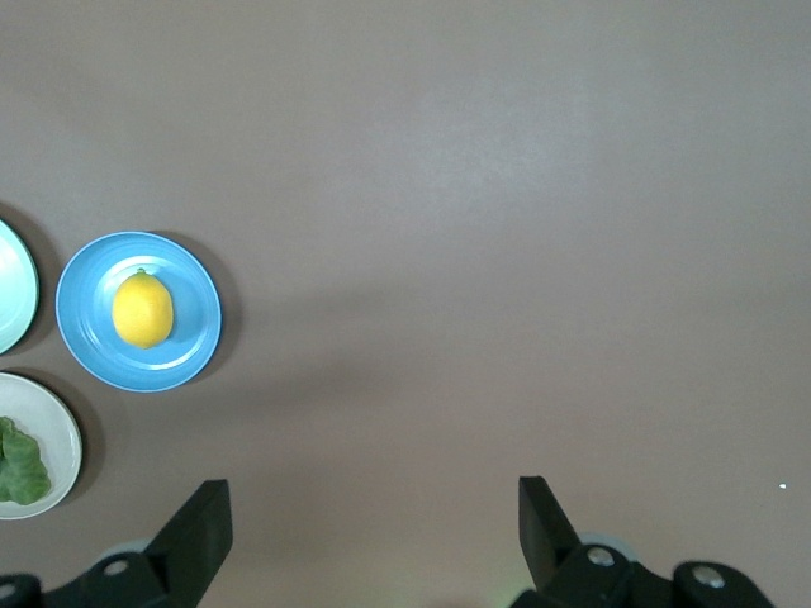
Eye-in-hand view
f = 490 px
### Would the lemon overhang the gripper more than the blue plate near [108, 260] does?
no

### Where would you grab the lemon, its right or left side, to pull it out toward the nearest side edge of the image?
left

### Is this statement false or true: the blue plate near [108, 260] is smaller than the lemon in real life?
false

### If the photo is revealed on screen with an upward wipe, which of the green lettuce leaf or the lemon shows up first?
the green lettuce leaf

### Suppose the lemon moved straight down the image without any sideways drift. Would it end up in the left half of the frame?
yes

